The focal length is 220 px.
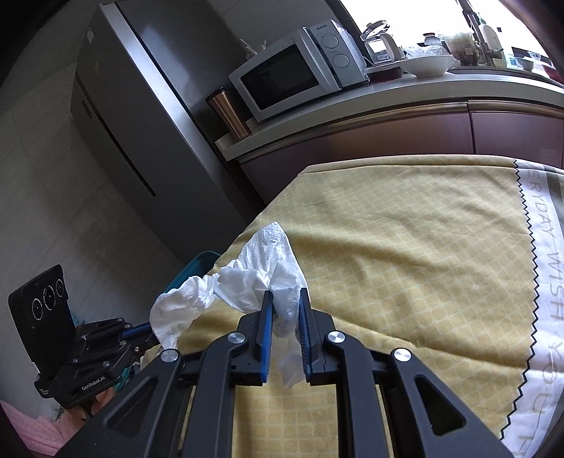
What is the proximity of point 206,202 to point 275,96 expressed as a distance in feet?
1.590

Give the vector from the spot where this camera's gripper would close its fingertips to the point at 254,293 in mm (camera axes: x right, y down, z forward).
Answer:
(-19, -6, 1)

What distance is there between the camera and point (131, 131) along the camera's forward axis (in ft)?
2.112

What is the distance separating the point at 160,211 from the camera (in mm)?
1044

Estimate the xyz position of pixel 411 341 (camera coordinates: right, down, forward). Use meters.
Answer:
(0.088, 0.068, 0.120)

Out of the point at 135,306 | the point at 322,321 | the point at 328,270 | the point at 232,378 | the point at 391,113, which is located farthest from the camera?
the point at 135,306

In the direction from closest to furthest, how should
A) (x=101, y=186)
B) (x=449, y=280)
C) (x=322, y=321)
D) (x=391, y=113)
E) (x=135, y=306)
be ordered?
(x=322, y=321)
(x=449, y=280)
(x=391, y=113)
(x=101, y=186)
(x=135, y=306)

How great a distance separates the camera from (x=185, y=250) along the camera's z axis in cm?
129.6

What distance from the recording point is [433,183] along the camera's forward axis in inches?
8.23

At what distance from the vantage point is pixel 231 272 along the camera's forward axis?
140mm

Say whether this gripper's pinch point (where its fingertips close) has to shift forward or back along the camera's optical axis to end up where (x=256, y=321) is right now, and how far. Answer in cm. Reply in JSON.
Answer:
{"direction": "back", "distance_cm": 3.6}

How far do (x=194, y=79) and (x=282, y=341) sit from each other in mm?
878

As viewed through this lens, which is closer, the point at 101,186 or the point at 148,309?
the point at 101,186

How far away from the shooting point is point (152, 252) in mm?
1330

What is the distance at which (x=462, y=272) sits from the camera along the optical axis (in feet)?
0.421

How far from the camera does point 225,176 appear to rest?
72.6 cm

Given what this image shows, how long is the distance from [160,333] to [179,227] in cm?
105.5

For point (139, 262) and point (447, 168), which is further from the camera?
point (139, 262)

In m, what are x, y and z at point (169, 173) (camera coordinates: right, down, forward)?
(-0.466, -0.287, 0.759)

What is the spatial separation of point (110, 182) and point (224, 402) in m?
1.586

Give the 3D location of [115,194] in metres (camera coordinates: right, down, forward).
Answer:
(-1.122, -0.334, 1.099)

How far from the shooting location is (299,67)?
515 millimetres

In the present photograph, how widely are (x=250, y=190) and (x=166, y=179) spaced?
37.6 cm

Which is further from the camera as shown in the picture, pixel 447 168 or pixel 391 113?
pixel 391 113

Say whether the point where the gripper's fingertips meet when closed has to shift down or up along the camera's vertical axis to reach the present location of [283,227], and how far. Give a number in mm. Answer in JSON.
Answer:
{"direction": "up", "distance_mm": 59}

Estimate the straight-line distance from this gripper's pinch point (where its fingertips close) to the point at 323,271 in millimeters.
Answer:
89

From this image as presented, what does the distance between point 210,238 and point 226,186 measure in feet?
1.196
